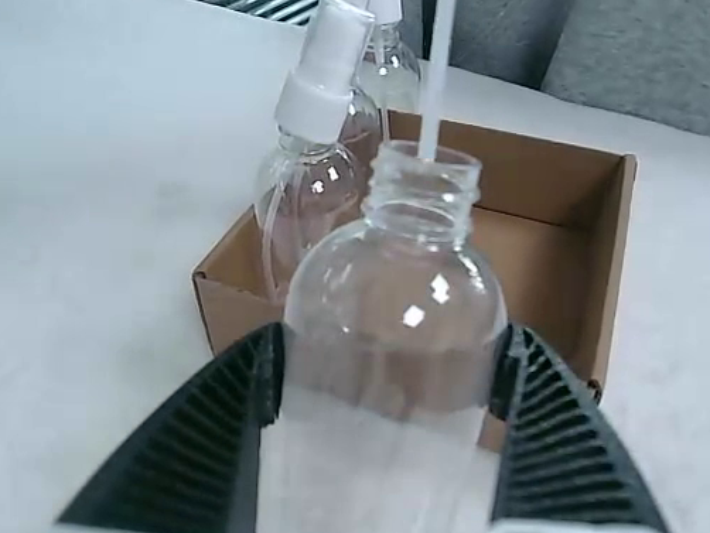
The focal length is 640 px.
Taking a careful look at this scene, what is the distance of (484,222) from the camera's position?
1.176 ft

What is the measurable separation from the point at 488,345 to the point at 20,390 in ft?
0.79

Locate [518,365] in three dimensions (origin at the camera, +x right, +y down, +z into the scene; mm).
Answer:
(30, 18, 117)

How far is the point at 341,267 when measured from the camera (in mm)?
121

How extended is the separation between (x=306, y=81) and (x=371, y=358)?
0.11 meters

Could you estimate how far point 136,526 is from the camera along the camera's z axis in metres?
0.08

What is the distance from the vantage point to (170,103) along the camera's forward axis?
1.673 feet

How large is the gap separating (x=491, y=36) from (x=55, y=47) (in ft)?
1.32

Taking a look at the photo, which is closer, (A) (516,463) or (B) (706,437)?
(A) (516,463)

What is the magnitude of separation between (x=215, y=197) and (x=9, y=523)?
0.22 metres

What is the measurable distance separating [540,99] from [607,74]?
0.07m

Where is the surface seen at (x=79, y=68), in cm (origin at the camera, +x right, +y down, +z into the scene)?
(-23.9, -17.2, 56.6)

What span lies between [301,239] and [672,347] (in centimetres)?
18.8

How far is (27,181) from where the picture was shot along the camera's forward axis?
42.0 cm

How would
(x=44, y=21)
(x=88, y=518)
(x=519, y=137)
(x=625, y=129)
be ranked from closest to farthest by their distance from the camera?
(x=88, y=518) < (x=519, y=137) < (x=625, y=129) < (x=44, y=21)

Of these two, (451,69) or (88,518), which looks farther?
(451,69)

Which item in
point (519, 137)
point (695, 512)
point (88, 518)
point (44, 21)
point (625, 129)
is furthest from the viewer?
point (44, 21)

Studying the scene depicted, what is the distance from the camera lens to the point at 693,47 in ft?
1.23

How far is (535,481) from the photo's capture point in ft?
0.29

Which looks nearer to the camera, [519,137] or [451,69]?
[519,137]

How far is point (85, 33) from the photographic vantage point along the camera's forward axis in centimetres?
63.5

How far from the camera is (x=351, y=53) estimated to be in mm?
191

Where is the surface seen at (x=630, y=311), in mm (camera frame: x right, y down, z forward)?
(136, 22, 313)
